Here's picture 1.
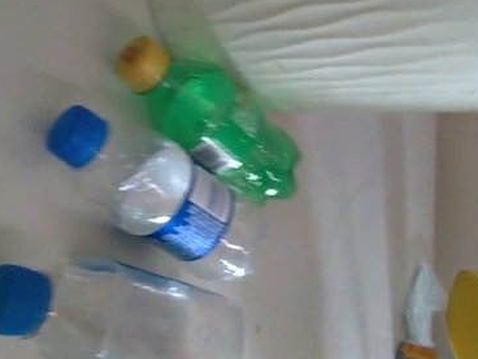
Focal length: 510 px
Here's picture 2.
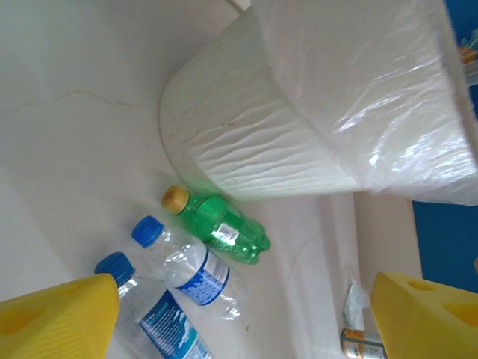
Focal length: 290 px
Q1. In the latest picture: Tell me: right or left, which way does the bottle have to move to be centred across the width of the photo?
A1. right

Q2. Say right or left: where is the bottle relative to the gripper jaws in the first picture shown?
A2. left

